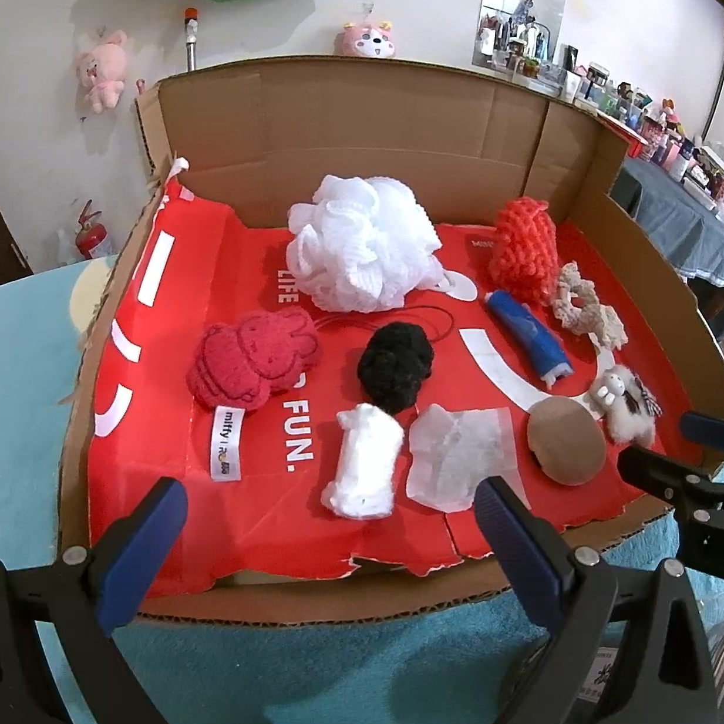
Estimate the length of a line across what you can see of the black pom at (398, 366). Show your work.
True size: about 3.2 cm
Endpoints: (365, 348), (423, 380)
Size in pixels = sqrt((423 - 365)^2 + (380 - 348)^2) = 66 px
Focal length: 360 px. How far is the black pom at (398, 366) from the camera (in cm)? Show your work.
Depth = focal length * true size / size in pixels = 360 * 3.2 / 66 = 17.5 cm
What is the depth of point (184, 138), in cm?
19.5
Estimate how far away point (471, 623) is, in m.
0.130
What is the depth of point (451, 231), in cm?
27.8
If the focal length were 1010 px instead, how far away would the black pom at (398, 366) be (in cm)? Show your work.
Depth = focal length * true size / size in pixels = 1010 * 3.2 / 66 = 49.0 cm
